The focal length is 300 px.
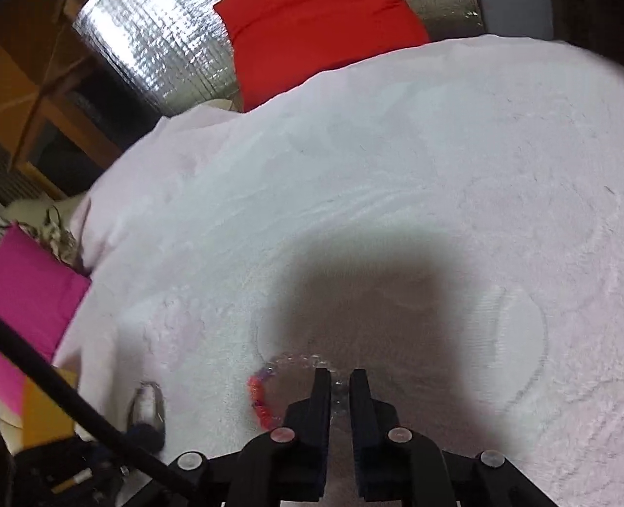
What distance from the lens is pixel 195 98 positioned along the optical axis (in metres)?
0.812

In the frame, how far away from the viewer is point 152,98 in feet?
2.607

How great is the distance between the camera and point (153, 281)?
28.9 cm

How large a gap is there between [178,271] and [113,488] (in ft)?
0.653

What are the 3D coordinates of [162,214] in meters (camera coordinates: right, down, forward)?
(-0.220, -0.063, 0.401)

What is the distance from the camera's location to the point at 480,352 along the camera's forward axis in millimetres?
111

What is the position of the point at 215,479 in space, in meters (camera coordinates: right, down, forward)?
(-0.026, 0.055, 0.057)

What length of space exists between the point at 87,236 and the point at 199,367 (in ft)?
1.863

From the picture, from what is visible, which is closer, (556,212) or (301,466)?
(301,466)

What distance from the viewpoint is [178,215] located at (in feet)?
1.161

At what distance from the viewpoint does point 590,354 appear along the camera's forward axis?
0.083 meters

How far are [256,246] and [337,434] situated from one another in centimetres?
14.6

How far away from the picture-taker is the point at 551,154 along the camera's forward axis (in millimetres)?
149

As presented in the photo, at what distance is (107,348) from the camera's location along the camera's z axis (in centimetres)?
28.2

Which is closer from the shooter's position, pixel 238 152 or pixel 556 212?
pixel 556 212

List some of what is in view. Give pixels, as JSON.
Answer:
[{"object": "beaded bracelet", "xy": [261, 394]}]

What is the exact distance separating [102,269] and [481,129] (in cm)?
60.7
